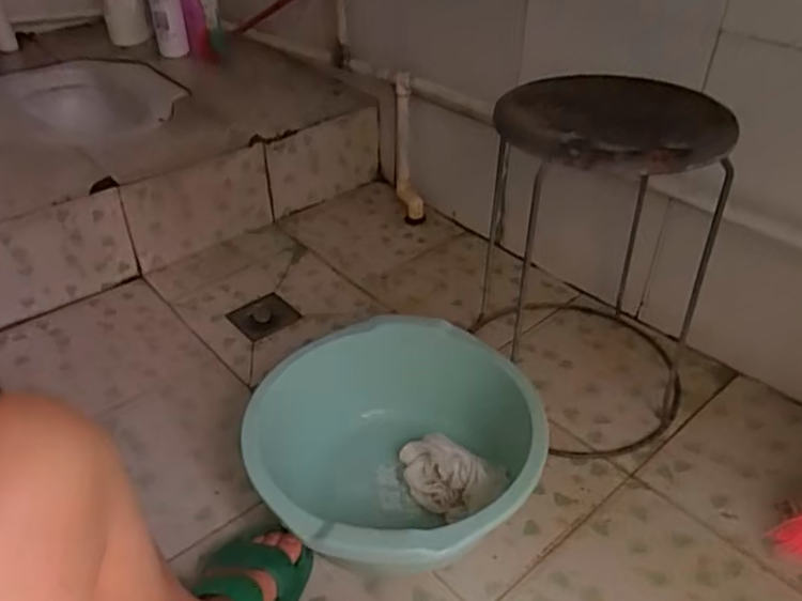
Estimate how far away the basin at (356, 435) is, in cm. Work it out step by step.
Opposite edges: (239, 439), (550, 439)
Real size ≈ 39.8 cm
Size in pixels = 550 - 239 = 311 px
Focal length ≈ 670 px
Distance = focal length · real size / size in pixels = 670 · 39.8 / 311 = 85.7 cm
